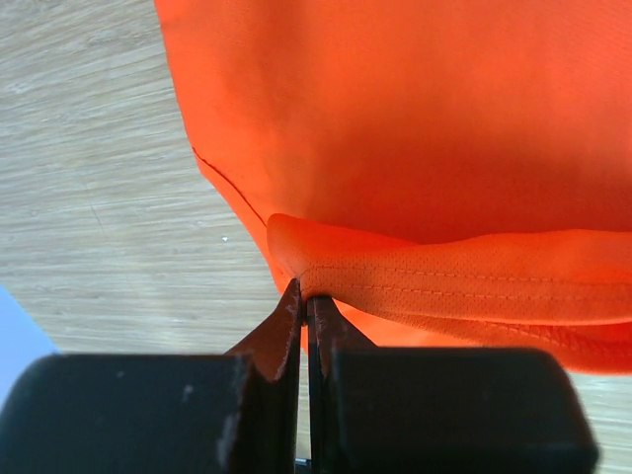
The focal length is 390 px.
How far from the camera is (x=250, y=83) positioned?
0.614ft

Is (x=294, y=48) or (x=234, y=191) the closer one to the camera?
(x=294, y=48)

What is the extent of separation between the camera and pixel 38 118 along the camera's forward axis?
24.4 centimetres

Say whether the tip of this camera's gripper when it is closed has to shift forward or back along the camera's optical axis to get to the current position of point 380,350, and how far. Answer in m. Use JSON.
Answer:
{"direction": "back", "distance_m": 0.115}

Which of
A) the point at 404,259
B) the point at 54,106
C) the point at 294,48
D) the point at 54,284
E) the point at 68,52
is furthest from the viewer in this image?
the point at 54,284

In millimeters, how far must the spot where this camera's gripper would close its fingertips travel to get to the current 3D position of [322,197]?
73

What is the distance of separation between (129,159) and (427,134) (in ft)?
0.59

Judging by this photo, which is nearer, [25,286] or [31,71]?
[31,71]

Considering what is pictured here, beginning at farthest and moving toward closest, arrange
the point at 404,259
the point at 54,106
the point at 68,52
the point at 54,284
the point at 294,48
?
the point at 54,284
the point at 54,106
the point at 68,52
the point at 294,48
the point at 404,259

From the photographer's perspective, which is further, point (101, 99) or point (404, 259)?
point (101, 99)

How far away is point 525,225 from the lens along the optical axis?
18.4cm

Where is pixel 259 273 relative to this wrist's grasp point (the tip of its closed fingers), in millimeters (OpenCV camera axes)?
(-37, 6, 123)

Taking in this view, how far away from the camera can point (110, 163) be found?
0.822 ft

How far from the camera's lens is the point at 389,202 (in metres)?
0.20

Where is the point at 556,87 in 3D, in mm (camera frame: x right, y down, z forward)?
(96, -61, 154)

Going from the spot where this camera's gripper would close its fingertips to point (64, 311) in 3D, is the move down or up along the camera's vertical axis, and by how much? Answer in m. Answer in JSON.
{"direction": "down", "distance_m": 0.053}

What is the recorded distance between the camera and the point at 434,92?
0.548 ft

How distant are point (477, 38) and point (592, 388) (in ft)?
0.77

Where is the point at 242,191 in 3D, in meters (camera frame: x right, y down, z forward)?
(-0.043, -0.028, 0.226)

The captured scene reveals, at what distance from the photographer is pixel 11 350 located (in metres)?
0.45

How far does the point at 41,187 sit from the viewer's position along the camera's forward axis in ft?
0.93

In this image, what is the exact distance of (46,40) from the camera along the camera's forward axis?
210 millimetres

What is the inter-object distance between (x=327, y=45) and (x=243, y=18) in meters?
0.04

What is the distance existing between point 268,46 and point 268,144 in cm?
4.7

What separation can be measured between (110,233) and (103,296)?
0.09 m

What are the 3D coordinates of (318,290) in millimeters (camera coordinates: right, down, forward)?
(1, 18, 139)

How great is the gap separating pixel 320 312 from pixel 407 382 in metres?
0.07
